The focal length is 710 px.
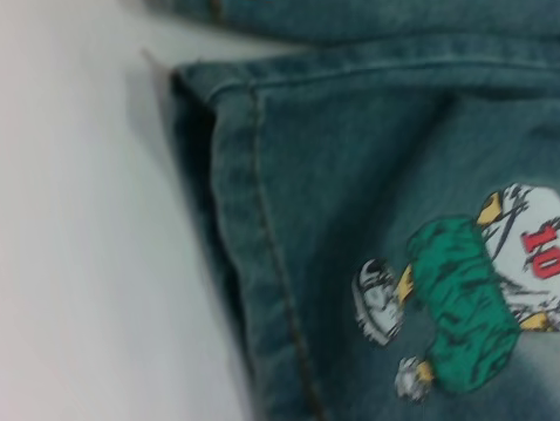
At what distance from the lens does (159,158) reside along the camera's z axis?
8.01 inches

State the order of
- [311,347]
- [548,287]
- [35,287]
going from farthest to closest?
1. [548,287]
2. [311,347]
3. [35,287]

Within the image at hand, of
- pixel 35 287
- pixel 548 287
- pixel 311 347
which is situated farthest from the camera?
pixel 548 287

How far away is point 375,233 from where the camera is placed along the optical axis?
9.34 inches

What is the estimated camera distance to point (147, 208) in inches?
7.76

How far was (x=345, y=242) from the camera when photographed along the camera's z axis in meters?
0.23

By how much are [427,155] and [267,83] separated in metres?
0.07

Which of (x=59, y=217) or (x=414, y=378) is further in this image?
(x=414, y=378)

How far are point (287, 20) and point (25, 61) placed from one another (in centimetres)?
8.8

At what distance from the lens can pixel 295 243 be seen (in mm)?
219

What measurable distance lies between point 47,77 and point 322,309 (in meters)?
0.10

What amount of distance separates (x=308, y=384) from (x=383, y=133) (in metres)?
0.09

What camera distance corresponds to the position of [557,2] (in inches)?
11.87

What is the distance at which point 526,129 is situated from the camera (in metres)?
0.29

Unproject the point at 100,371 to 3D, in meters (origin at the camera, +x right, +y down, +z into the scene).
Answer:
(-0.045, 0.040, 0.179)

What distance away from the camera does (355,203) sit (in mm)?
237

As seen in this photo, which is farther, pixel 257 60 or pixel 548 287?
pixel 548 287

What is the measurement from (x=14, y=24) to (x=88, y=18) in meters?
0.02

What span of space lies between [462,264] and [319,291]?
0.213 ft

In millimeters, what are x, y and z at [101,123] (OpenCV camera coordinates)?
(-49, -24, 197)

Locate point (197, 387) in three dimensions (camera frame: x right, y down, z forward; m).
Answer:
(-0.022, 0.047, 0.192)

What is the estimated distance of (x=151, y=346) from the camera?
188 mm
